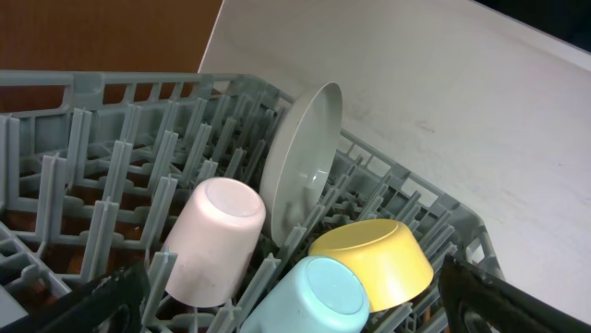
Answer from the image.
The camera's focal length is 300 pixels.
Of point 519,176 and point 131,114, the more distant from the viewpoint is point 519,176.
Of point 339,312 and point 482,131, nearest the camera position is point 339,312.
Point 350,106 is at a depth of 24.1 inches.
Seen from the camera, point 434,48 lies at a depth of 20.9 inches.
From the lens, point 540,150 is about 19.6 inches away.
